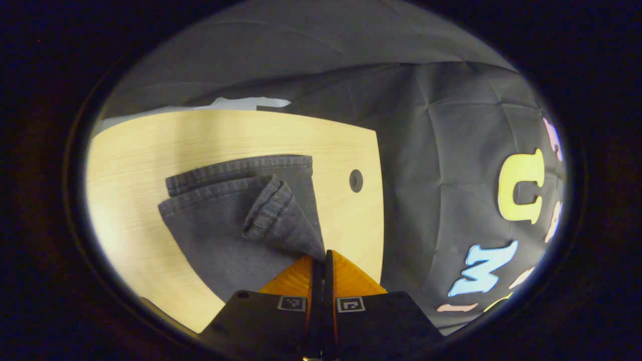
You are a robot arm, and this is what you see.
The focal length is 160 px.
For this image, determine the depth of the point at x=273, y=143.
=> Roughly 22.2 cm.
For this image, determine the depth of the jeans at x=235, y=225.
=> Roughly 16.5 cm.
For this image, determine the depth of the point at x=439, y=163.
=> Roughly 49.4 cm.
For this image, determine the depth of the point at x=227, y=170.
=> Roughly 17.1 cm.
